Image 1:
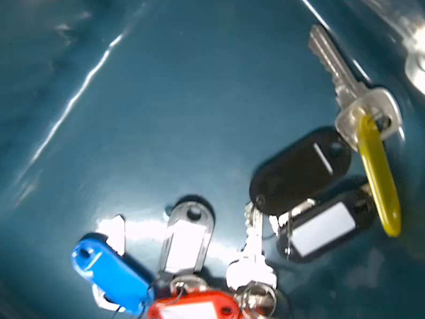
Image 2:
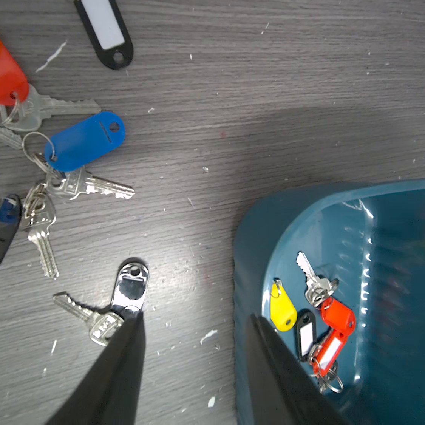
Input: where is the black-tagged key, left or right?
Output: left
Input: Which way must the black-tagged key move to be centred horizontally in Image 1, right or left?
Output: left
